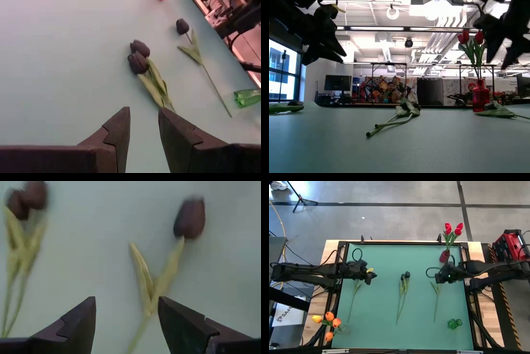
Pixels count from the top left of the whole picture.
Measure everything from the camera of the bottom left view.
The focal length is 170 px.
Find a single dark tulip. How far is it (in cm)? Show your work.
Position in the image: (189, 217)
Endpoints: (189, 197), (189, 238)
Apparent size = 238 - 197 = 41 px
True size ~ 4.4 cm
Depth = focal length * true size / apparent size = 170 * 4.4 / 41 = 18.2 cm
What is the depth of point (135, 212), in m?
0.227
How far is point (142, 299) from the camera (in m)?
0.239
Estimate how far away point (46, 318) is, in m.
0.301
